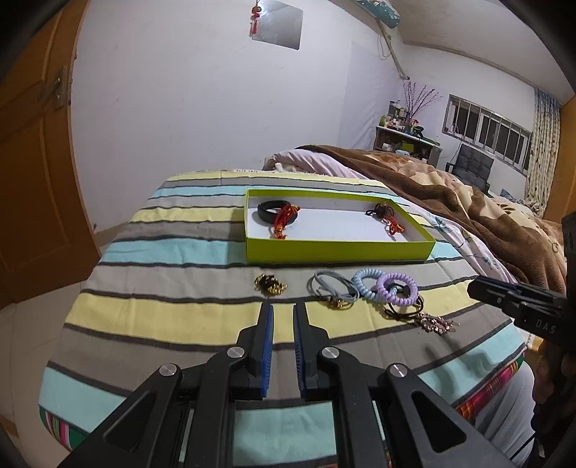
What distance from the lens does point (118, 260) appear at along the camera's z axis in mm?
226

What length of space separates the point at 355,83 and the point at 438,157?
1232 millimetres

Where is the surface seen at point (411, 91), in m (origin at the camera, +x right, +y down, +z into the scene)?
(1.556, -1.979, 1.872)

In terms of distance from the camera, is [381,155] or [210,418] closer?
[210,418]

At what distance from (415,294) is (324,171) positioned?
2.006 feet

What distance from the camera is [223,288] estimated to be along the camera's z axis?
220mm

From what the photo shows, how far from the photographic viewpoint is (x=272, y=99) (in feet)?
4.135

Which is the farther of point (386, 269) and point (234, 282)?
point (386, 269)

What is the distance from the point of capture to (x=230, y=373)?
0.222 ft

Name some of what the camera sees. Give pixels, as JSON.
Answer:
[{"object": "black bangle", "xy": [265, 212]}, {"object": "red tassel cord", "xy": [284, 220]}]

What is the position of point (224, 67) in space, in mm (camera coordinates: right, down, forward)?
(-362, -1097, 940)

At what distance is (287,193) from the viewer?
1.208ft

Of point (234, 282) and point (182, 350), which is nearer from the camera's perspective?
point (182, 350)

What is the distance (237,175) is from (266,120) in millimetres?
1096

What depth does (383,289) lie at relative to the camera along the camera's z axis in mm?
218

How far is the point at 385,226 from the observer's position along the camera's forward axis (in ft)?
1.204

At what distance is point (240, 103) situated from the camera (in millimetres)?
1154

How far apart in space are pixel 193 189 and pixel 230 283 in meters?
0.286
